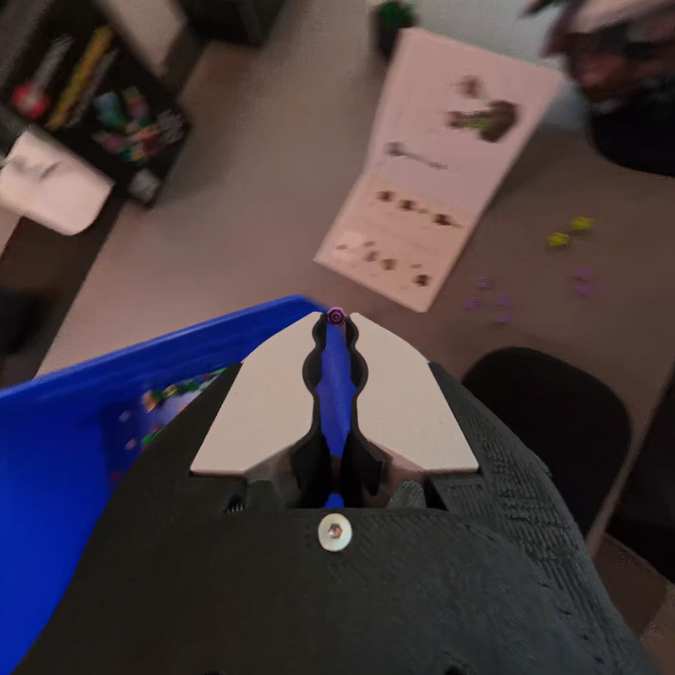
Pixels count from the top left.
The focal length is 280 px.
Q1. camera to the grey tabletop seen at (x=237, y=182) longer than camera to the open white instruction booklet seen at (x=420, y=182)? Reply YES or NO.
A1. YES

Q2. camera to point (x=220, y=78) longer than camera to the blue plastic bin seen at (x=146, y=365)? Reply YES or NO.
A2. YES

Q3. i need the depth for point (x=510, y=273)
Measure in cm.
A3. approximately 26.0 centimetres

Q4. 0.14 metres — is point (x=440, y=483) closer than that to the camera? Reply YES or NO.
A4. YES

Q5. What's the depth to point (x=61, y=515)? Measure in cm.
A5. approximately 26.0 centimetres

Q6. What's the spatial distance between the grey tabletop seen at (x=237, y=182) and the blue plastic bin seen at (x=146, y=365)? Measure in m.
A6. approximately 0.218 metres

